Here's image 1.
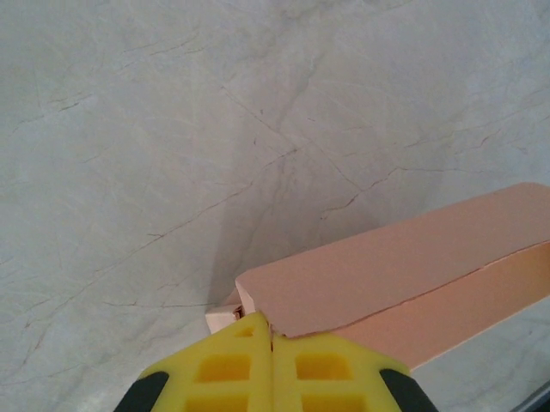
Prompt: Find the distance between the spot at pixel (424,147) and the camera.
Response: roughly 10.0 inches

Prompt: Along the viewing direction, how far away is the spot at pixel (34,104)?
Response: roughly 6.4 inches

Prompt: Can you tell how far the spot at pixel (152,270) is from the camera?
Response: roughly 7.3 inches

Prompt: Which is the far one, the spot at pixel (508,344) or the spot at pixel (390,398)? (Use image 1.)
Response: the spot at pixel (508,344)

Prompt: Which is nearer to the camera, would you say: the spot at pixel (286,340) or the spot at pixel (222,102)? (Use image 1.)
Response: the spot at pixel (286,340)

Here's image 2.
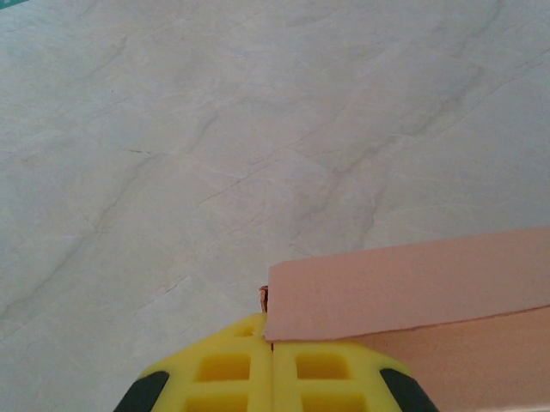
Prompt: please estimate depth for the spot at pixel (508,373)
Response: roughly 3.3 inches

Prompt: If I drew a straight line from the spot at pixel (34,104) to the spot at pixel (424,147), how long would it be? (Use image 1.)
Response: roughly 9.8 inches

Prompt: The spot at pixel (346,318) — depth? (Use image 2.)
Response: roughly 3.2 inches

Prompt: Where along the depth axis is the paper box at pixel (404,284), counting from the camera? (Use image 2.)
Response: roughly 3.6 inches

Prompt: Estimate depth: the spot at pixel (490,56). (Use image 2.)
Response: roughly 10.7 inches

